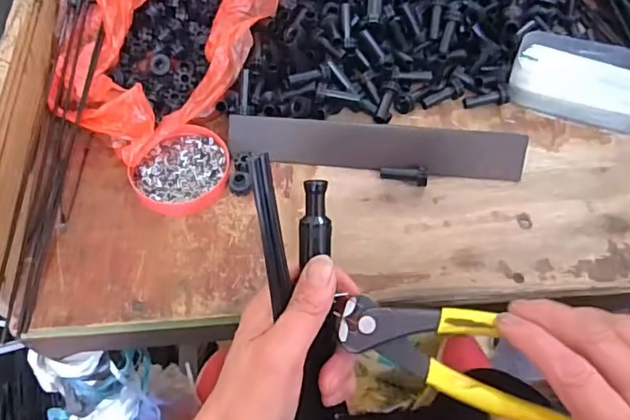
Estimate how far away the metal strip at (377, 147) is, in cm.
43.2
